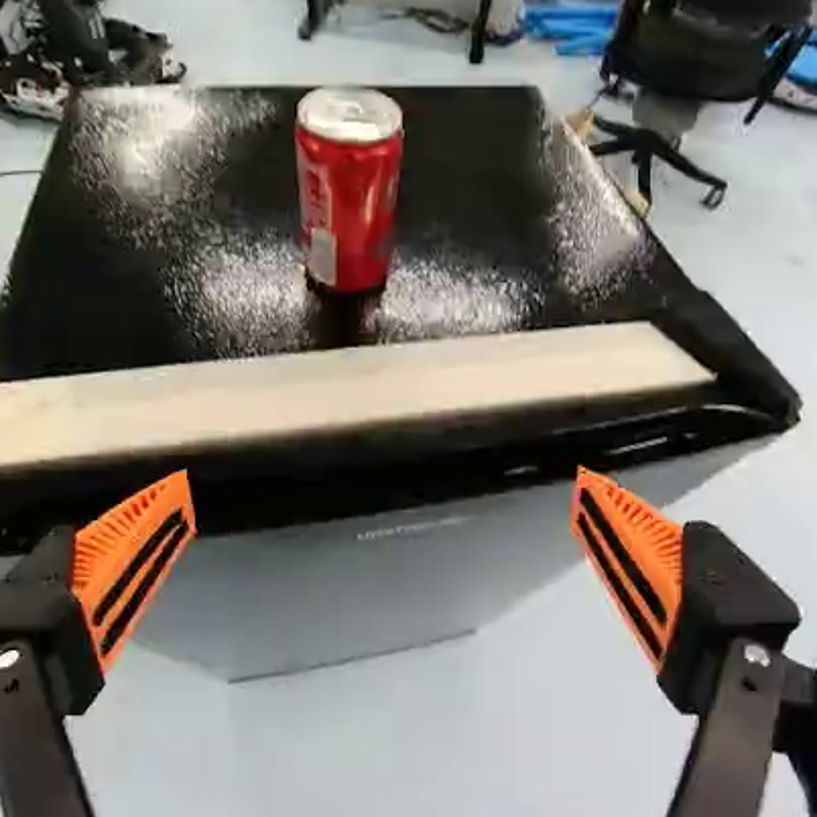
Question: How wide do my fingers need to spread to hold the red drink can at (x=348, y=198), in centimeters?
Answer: Around 5.7 cm across.

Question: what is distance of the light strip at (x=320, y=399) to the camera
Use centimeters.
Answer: Close to 27.5 cm.

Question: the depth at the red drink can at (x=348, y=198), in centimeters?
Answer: 27.5 cm from the camera.

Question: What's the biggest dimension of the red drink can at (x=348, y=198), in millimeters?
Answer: I'd say 118 mm.

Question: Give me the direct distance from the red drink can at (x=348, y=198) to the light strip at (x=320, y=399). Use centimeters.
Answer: My estimate is 11.6 cm.

